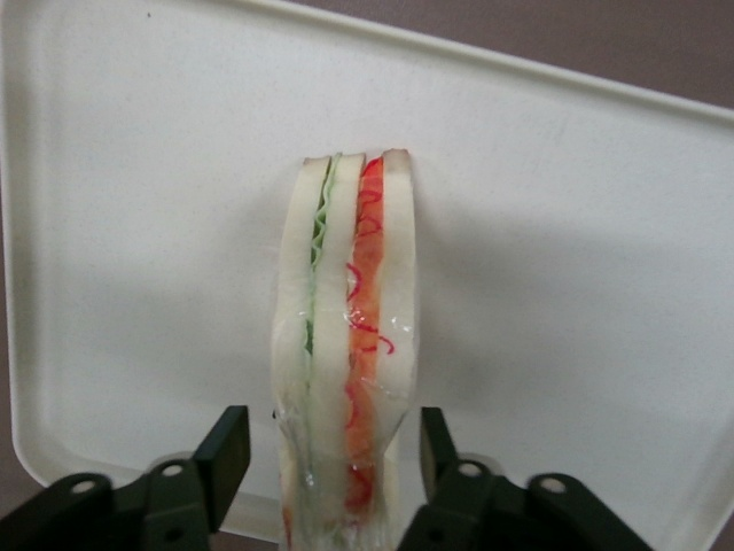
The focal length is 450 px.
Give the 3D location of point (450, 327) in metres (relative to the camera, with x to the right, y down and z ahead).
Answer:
(0.038, 0.022, 0.214)

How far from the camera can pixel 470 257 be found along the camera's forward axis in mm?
203

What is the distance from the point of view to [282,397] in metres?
0.145

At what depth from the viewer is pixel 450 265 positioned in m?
0.205

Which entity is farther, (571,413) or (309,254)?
(571,413)

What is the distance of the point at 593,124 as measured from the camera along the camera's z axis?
0.601 ft

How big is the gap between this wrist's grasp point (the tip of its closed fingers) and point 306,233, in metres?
0.072

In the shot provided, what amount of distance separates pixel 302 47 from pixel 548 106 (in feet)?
0.341

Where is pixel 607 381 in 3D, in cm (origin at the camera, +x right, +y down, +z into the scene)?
(11.7, 4.9, 21.9)

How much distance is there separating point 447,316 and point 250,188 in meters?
0.109

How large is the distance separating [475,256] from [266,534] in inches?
7.92

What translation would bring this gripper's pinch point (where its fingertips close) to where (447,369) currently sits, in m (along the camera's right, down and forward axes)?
(0.051, -0.009, 0.058)

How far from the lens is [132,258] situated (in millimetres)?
213

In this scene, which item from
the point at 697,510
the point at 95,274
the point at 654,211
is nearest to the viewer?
the point at 654,211

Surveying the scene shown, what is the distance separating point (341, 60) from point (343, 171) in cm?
4.5

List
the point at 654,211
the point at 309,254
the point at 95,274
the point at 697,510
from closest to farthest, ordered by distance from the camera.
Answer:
the point at 309,254, the point at 654,211, the point at 95,274, the point at 697,510

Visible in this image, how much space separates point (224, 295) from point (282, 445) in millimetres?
93

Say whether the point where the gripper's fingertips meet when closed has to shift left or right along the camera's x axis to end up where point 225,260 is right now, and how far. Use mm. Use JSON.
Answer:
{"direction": "left", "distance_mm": 56}

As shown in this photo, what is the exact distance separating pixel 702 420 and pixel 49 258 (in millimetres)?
333

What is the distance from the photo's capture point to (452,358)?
22.0 centimetres

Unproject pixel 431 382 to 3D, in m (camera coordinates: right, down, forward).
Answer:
(0.031, 0.051, 0.224)

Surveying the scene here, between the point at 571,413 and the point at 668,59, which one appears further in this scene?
the point at 571,413

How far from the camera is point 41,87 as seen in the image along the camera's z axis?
190 millimetres

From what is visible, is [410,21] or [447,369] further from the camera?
[447,369]

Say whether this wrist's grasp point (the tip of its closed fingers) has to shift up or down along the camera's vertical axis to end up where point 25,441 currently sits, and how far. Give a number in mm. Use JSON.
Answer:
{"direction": "down", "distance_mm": 36}

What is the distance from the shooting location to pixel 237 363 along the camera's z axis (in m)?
0.228

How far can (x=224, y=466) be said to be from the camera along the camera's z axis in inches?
5.01
